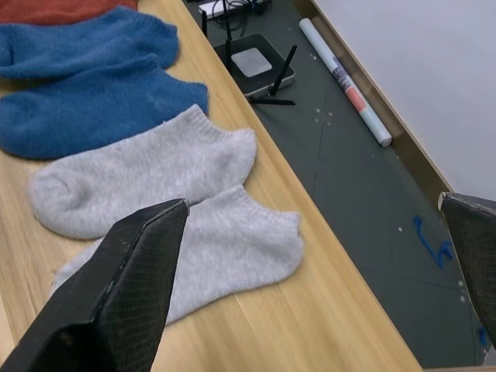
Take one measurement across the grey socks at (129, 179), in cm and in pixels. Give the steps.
Physical size ≈ 19.4 cm
Endpoints: (36, 217), (252, 131)
Size in the image = √((252 − 36)² + (217 − 131)²) = 232 px
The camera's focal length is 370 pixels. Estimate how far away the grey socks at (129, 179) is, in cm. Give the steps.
Distance = focal length × physical size / size in the image = 370 × 19.4 / 232 = 30.9 cm
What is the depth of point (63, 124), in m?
0.323
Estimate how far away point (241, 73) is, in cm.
116.5
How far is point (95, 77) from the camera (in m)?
0.356
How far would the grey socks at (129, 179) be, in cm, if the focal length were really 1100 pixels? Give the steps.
Distance = focal length × physical size / size in the image = 1100 × 19.4 / 232 = 92.0 cm
